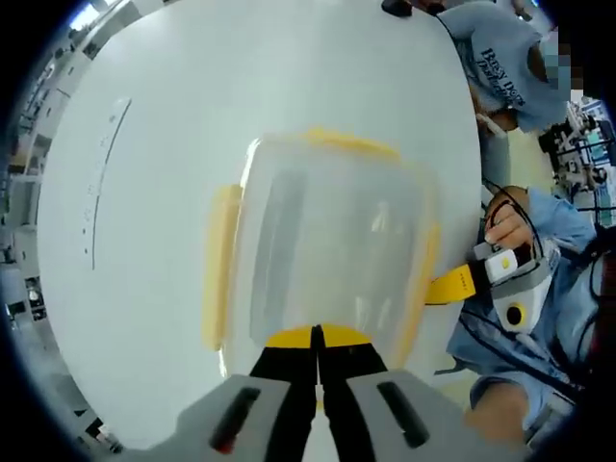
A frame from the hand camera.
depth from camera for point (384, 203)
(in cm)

~20.5 centimetres

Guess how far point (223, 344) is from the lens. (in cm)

~19.6 centimetres

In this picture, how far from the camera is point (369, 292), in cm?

~20.6 centimetres

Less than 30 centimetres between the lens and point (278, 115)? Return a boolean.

true

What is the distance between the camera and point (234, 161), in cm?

~19.5 centimetres

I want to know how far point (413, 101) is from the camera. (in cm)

~20.7 centimetres

